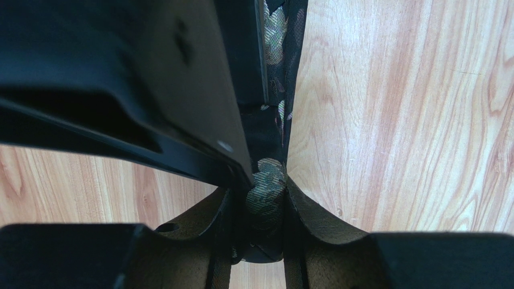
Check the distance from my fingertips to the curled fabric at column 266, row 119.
4.6 centimetres
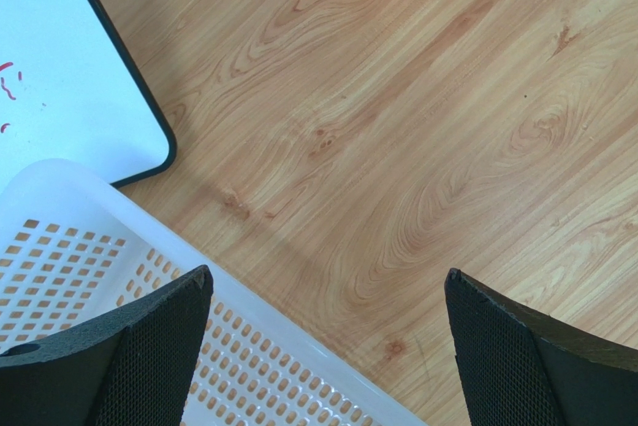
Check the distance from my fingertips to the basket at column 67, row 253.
23.6 centimetres
